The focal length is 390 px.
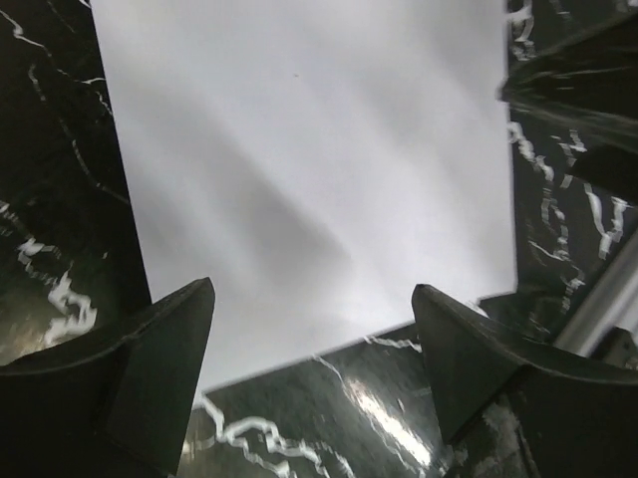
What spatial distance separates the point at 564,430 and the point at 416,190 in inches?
6.31

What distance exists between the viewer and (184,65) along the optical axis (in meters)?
0.154

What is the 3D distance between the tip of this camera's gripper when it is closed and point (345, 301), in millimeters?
55

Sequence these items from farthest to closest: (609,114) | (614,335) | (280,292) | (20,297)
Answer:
(614,335) > (280,292) > (20,297) > (609,114)

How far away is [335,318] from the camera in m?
0.200

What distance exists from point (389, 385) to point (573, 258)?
17.0 centimetres

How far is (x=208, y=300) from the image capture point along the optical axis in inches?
5.54

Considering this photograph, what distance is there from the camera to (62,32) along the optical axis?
0.449 ft

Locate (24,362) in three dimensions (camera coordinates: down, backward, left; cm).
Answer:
(2.2, -7.0, 5.4)

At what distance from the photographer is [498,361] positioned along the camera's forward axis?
0.082 m

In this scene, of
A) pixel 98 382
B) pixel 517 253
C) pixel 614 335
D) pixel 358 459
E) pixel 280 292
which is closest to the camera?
pixel 98 382

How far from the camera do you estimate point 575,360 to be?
0.078 metres

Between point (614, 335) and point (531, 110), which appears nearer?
point (531, 110)

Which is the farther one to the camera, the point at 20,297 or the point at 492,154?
the point at 492,154

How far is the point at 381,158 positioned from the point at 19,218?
156 millimetres

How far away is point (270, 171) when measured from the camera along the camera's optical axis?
6.89 inches

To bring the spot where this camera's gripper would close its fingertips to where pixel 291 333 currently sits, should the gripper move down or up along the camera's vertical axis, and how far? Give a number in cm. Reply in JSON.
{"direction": "down", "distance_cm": 2.5}

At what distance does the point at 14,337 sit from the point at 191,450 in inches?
3.50

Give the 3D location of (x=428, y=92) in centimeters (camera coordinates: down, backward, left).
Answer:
(-8.0, -20.5, -5.7)

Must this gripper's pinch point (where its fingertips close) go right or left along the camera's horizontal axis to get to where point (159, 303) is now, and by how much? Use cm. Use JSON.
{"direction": "left", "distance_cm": 4.6}

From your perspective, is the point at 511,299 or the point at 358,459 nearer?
the point at 358,459

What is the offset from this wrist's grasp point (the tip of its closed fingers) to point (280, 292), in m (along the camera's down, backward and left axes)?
(0.004, -0.036, 0.017)

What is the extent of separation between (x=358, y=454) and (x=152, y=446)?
0.517 feet

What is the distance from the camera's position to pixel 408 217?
0.210m

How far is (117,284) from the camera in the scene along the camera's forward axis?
0.155 metres

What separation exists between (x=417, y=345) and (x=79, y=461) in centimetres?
18.8

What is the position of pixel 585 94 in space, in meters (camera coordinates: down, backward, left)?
(-0.046, -0.119, -0.082)
